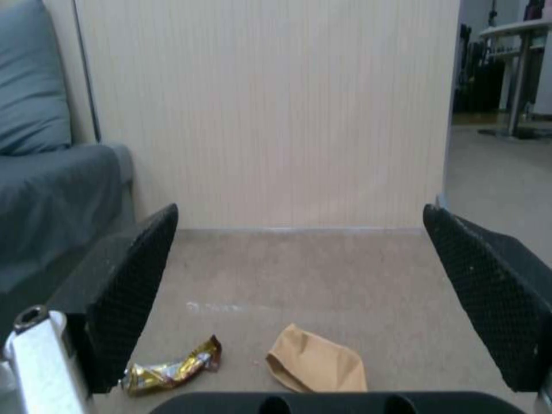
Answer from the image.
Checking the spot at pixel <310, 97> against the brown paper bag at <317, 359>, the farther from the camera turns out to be the spot at pixel <310, 97>.
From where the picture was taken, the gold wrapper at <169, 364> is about 57.7 cm away.
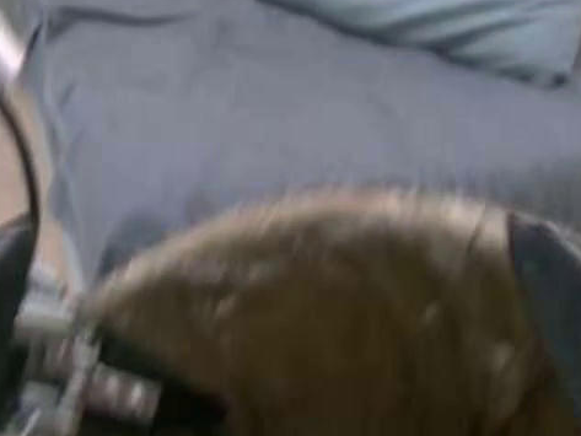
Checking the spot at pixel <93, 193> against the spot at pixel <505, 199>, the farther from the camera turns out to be the spot at pixel <505, 199>.
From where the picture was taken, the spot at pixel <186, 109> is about 59.4 cm away.
